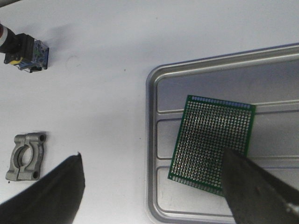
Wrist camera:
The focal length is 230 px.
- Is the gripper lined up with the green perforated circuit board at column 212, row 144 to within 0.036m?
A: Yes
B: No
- B
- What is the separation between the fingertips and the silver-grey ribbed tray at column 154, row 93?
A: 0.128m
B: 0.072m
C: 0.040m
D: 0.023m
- A
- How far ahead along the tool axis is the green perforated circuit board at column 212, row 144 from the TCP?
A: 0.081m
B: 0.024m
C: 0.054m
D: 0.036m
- A
